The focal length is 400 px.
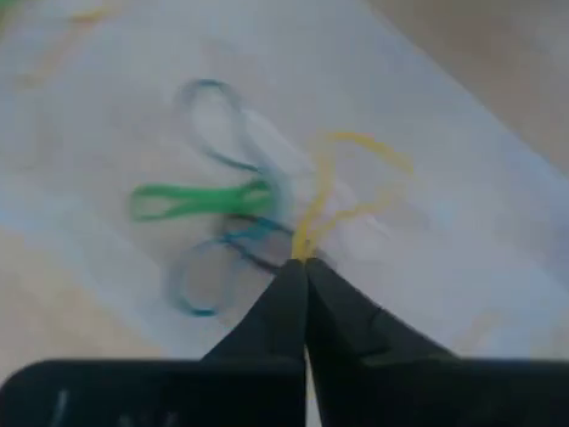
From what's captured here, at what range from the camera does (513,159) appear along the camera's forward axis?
0.22 metres

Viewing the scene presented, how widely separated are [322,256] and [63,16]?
185mm

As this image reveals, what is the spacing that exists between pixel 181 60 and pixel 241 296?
0.416ft

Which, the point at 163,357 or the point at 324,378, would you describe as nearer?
the point at 324,378

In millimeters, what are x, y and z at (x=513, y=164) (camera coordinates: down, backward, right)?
(-26, -221, 123)

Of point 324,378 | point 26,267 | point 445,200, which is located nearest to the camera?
point 324,378

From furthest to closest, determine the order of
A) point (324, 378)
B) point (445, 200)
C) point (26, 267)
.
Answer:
point (445, 200) → point (26, 267) → point (324, 378)

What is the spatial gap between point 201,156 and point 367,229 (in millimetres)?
95

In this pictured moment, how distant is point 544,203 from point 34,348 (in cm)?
27.8

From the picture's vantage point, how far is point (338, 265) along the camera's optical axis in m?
0.21

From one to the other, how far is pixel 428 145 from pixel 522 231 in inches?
2.70

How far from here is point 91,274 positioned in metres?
0.19

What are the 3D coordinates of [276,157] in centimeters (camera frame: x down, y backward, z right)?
(-2.9, -20.6, -0.5)

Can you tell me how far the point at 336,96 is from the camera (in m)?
0.21

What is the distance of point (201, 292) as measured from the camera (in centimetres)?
19.8

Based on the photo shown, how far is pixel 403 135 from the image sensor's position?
0.703ft

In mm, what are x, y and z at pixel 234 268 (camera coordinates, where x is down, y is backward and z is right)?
(28, -201, -26)

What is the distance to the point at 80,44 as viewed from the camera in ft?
0.65

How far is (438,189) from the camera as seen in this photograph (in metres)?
0.21

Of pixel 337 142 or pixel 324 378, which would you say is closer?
pixel 324 378

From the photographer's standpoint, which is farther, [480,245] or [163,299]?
[480,245]

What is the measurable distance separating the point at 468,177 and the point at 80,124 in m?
0.21

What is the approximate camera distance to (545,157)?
223mm
